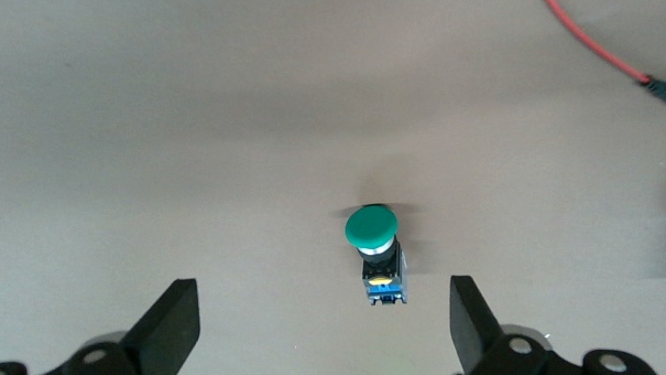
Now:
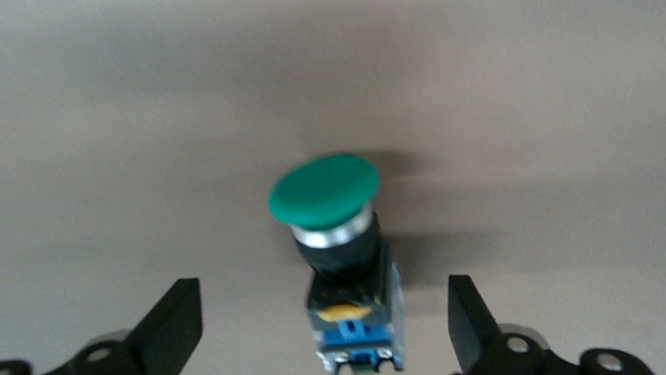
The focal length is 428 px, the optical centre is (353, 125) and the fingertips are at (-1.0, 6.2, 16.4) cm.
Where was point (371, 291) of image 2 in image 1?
[393, 271]
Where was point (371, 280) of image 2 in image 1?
[393, 265]
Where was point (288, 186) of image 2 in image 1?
[354, 230]
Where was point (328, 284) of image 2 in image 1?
[372, 267]
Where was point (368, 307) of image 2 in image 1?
[391, 279]
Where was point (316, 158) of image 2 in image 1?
[364, 206]
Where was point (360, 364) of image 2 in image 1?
[386, 300]
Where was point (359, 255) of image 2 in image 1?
[388, 256]
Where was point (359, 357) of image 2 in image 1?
[385, 297]
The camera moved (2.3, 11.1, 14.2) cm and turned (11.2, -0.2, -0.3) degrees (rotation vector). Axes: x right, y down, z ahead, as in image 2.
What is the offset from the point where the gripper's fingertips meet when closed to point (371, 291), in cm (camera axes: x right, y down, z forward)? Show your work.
Same point in image 1: (393, 271)
Lens distortion: small
With the camera's turn undone = (393, 271) rotated by (-11.2, 0.2, 0.3) degrees = (397, 373)
Shift in y = 373 - 291 = 82 px
Pixels from centre = 373 - 125 = 248 px
Depth = (focal length · move down - pixels from centre · move ahead) / shift = (428 · 11.1 - 248 · 14.2) / 82 = (4750.8 - 3521.6) / 82 = 1229.2 / 82 = 15.0 cm
Right of the camera = (x - centre x) · depth / focal length = (371 - 353) · 15.0 / 428 = 0.6 cm
Down from the camera = (y - centre y) · depth / focal length = (291 - 125) · 15.0 / 428 = 5.8 cm
From the fingertips = (right, down, depth) - fingertips = (0.6, 5.8, 15.0) - (-1.0, 6.2, 16.4) = (1.6, -0.4, -1.4) cm
Between the fingers? yes
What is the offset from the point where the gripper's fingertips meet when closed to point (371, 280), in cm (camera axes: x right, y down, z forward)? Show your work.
Same point in image 1: (393, 265)
Lens distortion: small
With the camera's turn undone = (393, 265) rotated by (-11.2, 0.2, 0.3) degrees = (397, 366)
Shift in y = 366 - 280 = 86 px
Pixels from centre = 366 - 125 = 241 px
Depth = (focal length · move down - pixels from centre · move ahead) / shift = (428 · 11.1 - 241 · 14.2) / 86 = (4750.8 - 3422.2) / 86 = 1328.6 / 86 = 15.4 cm
Right of the camera = (x - centre x) · depth / focal length = (371 - 353) · 15.4 / 428 = 0.6 cm
Down from the camera = (y - centre y) · depth / focal length = (280 - 125) · 15.4 / 428 = 5.6 cm
From the fingertips = (right, down, depth) - fingertips = (0.6, 5.6, 15.4) - (-1.0, 6.2, 16.4) = (1.6, -0.6, -1.0) cm
Between the fingers? yes
